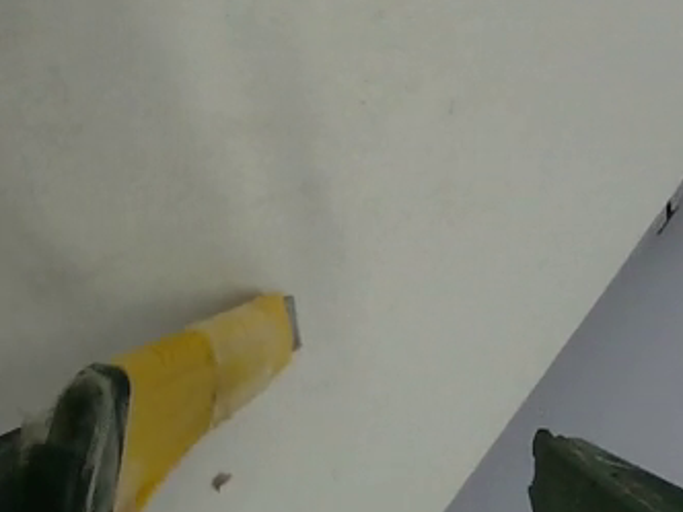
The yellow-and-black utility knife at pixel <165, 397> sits 5.8in from the camera.
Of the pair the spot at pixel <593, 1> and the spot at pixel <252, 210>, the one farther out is the spot at pixel <593, 1>.
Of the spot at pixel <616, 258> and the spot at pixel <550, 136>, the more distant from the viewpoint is the spot at pixel <616, 258>.
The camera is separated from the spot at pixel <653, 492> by 3.9in.
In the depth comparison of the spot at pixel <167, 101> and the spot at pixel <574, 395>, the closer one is the spot at pixel <167, 101>.
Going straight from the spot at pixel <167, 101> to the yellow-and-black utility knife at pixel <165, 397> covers 3.2in.
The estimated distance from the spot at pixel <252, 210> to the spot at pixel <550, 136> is 6.6in.
